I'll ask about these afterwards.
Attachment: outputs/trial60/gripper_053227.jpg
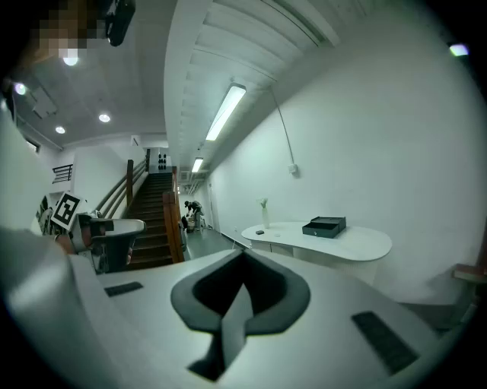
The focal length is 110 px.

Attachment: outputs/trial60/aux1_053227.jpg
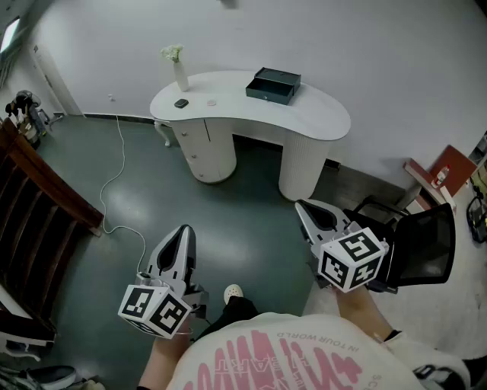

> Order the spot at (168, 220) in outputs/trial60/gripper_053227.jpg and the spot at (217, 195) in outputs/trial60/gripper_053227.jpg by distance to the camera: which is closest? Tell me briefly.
The spot at (168, 220) in outputs/trial60/gripper_053227.jpg is closer.
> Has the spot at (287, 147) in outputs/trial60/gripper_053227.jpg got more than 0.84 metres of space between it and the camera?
Yes
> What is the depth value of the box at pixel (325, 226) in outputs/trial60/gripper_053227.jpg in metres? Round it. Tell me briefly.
Approximately 0.7 metres.
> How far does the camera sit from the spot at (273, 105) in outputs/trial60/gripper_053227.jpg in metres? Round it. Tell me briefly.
Approximately 1.3 metres.
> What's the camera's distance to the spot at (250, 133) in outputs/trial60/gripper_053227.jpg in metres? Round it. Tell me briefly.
I'd estimate 1.8 metres.
